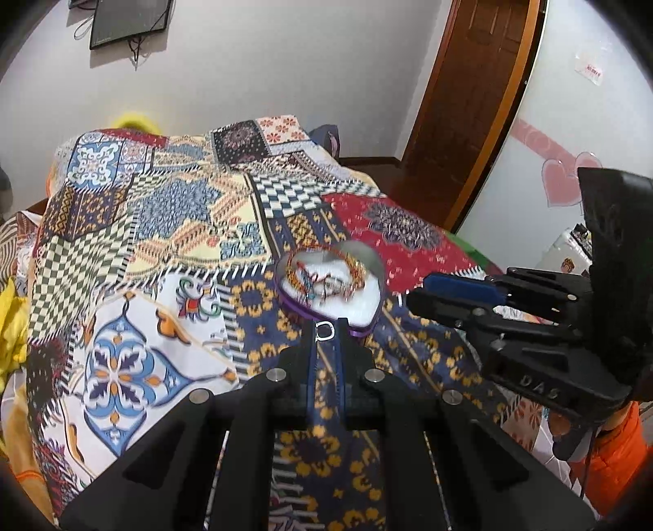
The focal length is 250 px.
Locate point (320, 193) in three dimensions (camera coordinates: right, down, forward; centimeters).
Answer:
(-1.1, -10.9, 38.1)

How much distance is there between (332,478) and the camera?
0.112 meters

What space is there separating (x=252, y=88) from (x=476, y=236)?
142.5cm

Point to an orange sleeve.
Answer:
(612, 462)

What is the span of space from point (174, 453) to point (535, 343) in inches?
5.76

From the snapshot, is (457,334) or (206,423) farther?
(457,334)

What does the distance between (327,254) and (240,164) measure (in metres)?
0.465

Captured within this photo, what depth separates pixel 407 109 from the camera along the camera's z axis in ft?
5.816

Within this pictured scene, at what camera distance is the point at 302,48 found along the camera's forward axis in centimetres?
102.9

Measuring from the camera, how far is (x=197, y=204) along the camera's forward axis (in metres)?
0.280

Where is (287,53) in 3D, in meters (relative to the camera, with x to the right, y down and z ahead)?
(-0.226, -1.164, 1.017)

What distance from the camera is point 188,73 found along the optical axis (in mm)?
828

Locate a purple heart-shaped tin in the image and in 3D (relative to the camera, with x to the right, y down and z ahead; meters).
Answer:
(366, 328), at (0.029, 0.048, 0.182)

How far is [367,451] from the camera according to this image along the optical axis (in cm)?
13.5

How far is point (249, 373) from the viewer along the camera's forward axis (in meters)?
0.170

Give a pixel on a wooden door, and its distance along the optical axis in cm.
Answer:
[469, 102], 130.5 cm

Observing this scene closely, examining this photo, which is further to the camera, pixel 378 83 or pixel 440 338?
pixel 378 83

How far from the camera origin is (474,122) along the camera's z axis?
1.330m

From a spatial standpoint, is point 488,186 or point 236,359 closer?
point 236,359

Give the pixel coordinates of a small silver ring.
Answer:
(325, 338)

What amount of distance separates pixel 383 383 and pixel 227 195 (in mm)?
306

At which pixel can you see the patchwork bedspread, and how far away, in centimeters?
[135, 368], 12.4 centimeters
